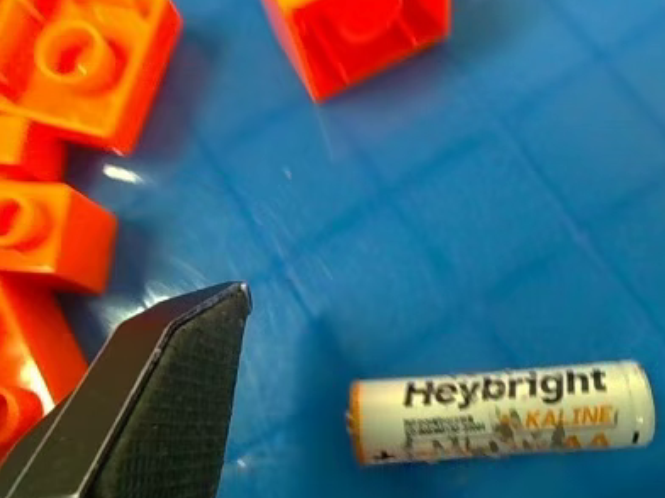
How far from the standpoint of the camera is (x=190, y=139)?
140 mm

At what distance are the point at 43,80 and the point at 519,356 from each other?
0.348ft

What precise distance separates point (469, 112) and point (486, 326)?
45mm

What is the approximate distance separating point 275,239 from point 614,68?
0.081 metres

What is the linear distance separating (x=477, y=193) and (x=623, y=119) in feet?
0.116

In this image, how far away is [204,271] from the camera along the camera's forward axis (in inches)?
5.18

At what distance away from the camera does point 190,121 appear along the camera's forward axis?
0.462ft

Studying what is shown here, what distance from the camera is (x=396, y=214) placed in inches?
5.20

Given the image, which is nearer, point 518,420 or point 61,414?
point 61,414

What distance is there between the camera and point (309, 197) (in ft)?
0.441

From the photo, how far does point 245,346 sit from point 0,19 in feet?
0.260

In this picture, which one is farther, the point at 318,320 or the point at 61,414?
the point at 318,320

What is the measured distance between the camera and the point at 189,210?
0.444 ft

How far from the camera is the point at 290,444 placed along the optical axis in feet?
0.392

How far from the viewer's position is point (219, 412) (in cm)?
9.2

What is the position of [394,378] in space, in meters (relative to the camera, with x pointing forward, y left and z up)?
(0.122, -0.011, -0.024)

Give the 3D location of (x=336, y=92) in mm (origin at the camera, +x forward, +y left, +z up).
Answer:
(140, -1, 33)

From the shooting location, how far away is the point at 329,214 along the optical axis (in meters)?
0.133

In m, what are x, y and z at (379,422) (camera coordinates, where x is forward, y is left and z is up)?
(0.111, -0.008, -0.029)

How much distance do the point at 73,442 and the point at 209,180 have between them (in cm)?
8.0
